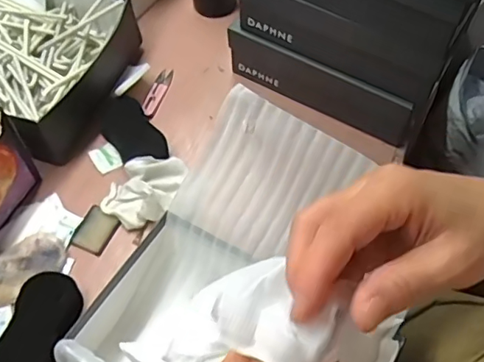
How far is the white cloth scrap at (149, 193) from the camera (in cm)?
70.0
